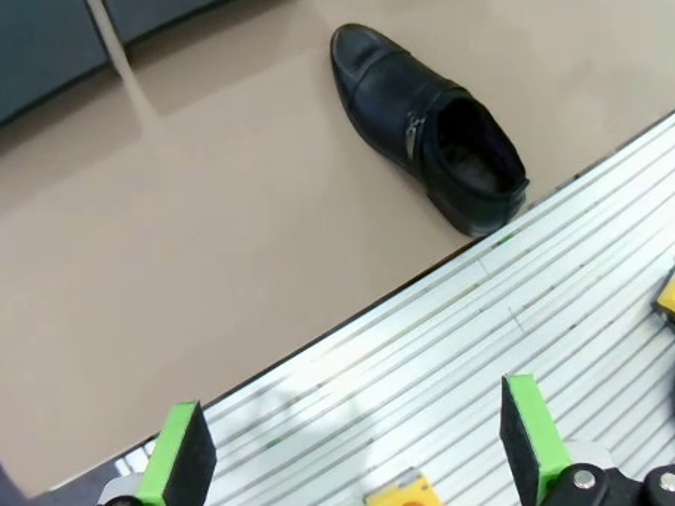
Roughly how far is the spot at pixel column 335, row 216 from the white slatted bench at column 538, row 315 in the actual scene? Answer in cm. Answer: Estimated: 32.6 centimeters.
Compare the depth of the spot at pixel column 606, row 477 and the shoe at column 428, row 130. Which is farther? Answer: The shoe at column 428, row 130, I'd say.
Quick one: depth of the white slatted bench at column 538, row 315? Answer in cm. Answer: Maybe 67.6 centimeters.
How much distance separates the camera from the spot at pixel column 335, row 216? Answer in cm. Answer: 53.5 centimeters or so.
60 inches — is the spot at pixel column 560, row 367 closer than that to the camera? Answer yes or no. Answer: yes
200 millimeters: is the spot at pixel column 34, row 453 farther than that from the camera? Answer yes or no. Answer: yes
